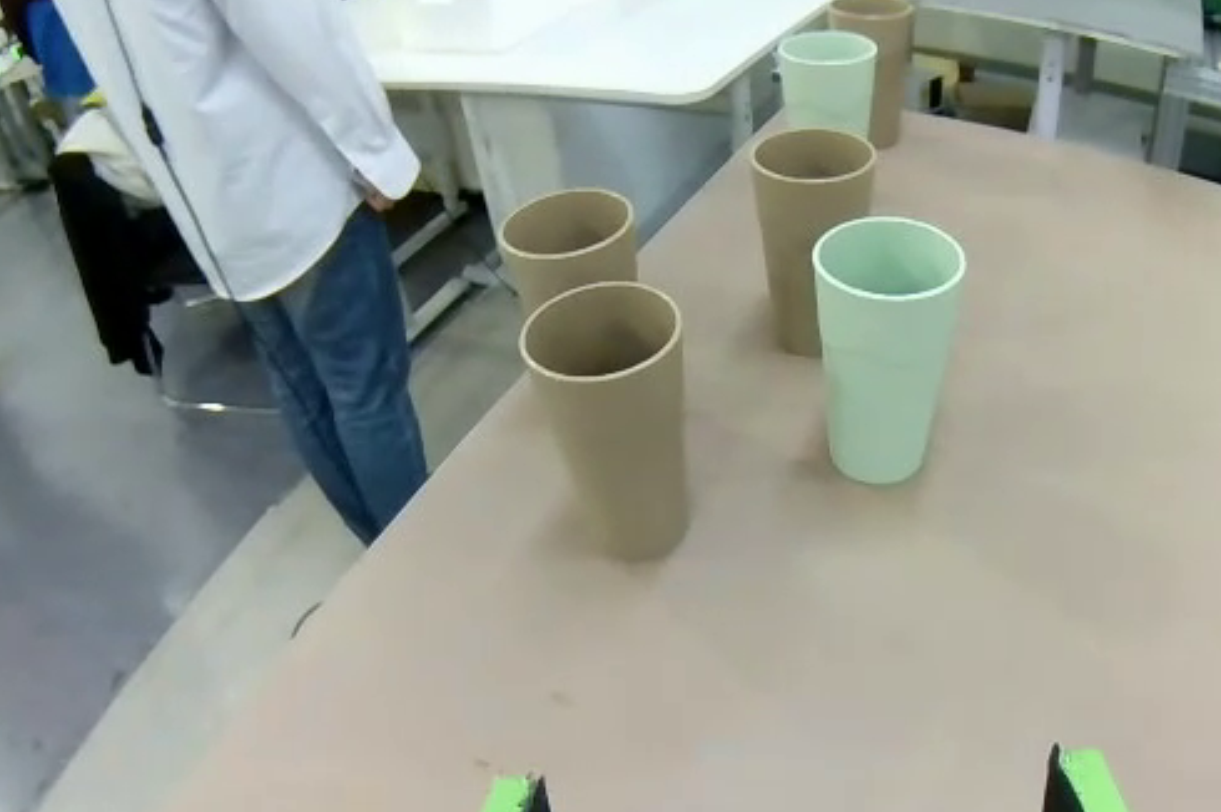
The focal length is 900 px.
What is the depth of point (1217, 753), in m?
0.45
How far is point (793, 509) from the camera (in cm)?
59.5
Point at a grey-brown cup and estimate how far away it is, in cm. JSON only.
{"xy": [601, 344], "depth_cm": 52.2}
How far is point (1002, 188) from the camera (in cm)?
86.7
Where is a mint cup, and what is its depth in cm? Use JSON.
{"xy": [885, 377], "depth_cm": 52.4}
